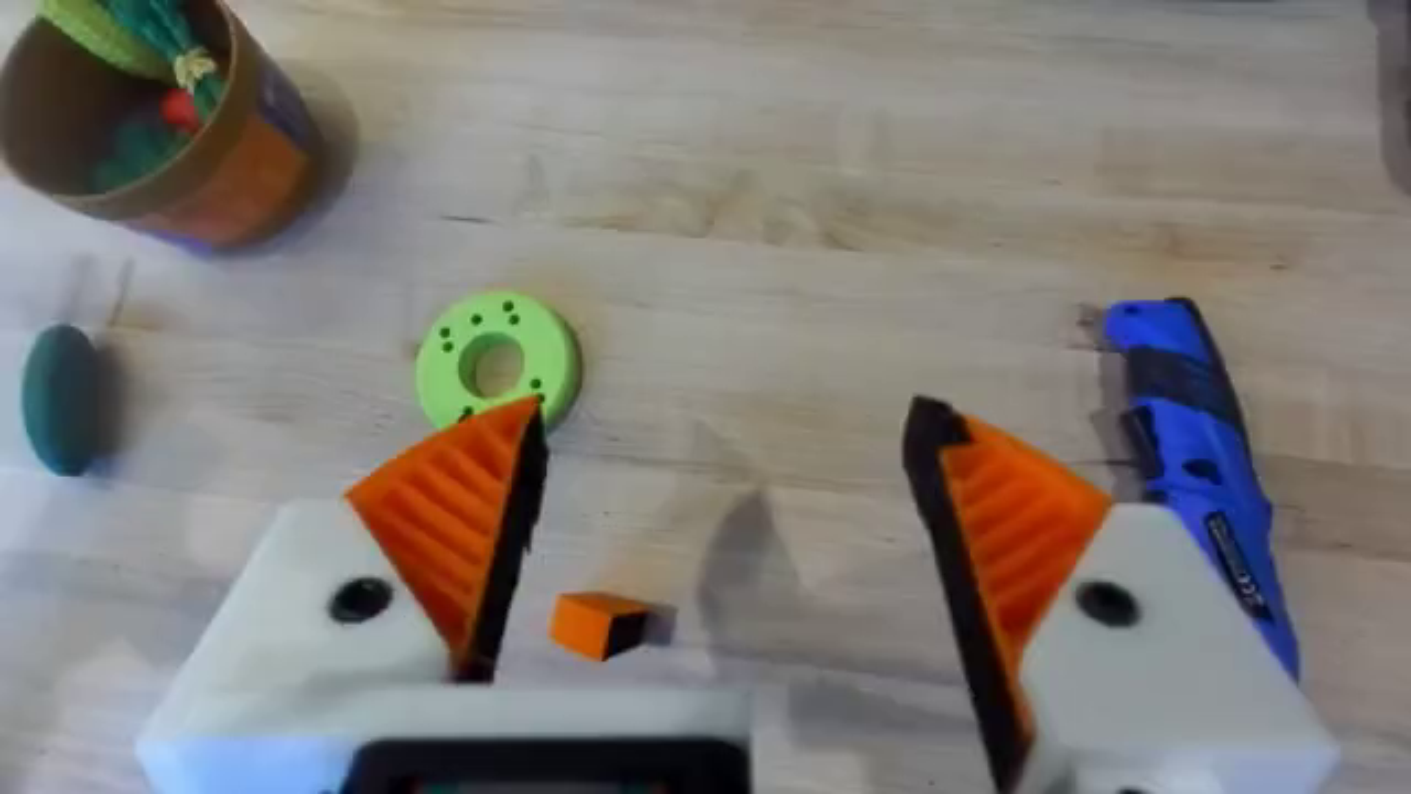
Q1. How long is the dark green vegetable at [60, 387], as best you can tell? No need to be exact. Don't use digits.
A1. nine centimetres

